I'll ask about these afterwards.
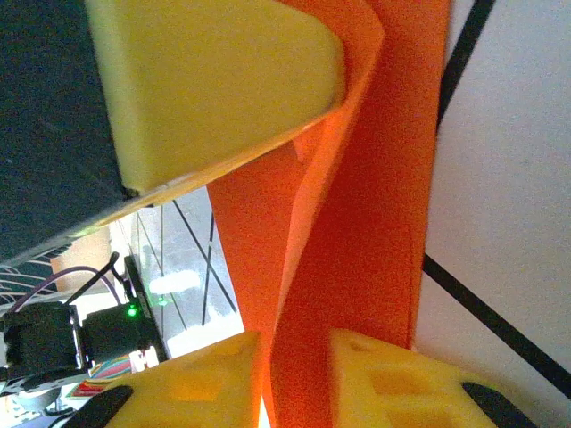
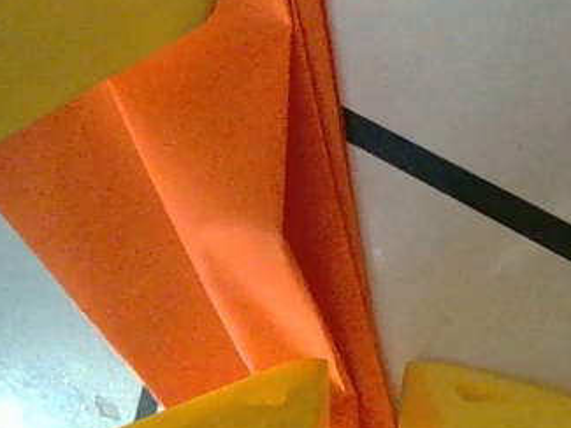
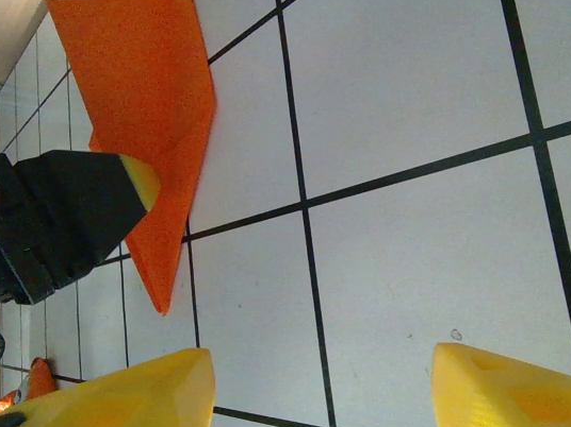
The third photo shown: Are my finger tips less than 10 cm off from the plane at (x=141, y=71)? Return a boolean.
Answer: False
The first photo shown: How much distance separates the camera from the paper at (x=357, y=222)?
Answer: 8.4 cm
